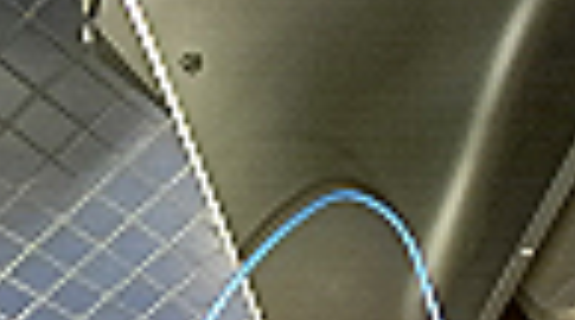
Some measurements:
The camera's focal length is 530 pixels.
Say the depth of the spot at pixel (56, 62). Its depth is about 543 mm.
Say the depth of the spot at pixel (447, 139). Its depth is about 263 mm.
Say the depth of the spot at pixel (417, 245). Its depth is about 277 mm.
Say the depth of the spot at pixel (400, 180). Its depth is about 267 mm.
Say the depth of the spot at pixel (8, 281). Its depth is about 641 mm.
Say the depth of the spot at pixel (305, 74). Its depth is about 248 mm.
